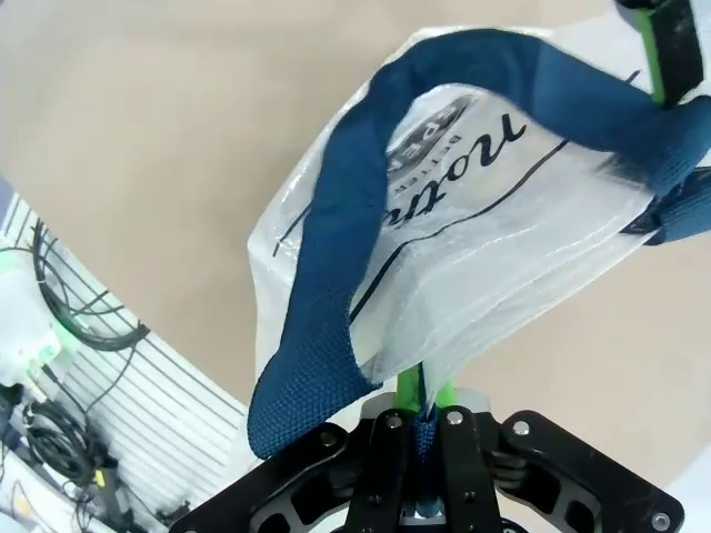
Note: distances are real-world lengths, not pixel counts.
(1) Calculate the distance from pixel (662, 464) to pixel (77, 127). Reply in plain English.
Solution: The straight-line distance between pixel (662, 464) and pixel (77, 127) is 86.3 cm.
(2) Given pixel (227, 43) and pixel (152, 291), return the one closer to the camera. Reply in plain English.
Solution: In the depth comparison of pixel (227, 43) and pixel (152, 291), the closer one is pixel (227, 43).
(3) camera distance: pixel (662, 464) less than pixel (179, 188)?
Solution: no
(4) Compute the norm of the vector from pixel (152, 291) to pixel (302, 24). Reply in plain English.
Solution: Pixel (152, 291) and pixel (302, 24) sit about 28.3 cm from each other.
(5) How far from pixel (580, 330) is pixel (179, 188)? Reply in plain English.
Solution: The distance of pixel (179, 188) from pixel (580, 330) is about 41.7 cm.
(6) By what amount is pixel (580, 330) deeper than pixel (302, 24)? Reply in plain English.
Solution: The depth of pixel (580, 330) exceeds that of pixel (302, 24) by 6.9 cm.
